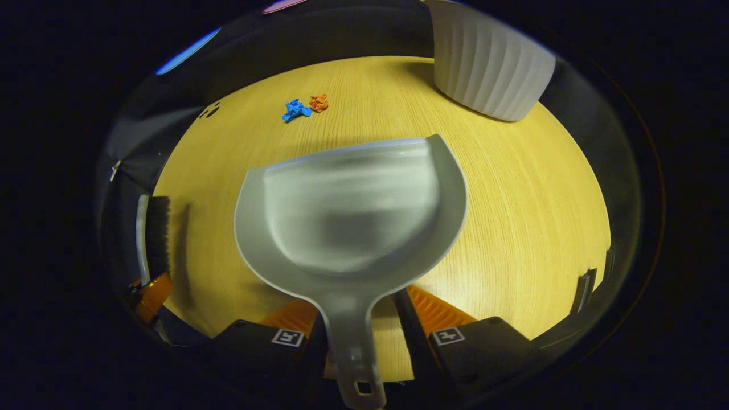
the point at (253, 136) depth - 23.2 centimetres
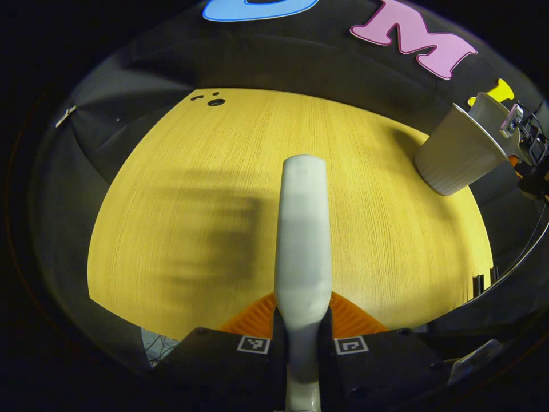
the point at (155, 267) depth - 22.1 centimetres
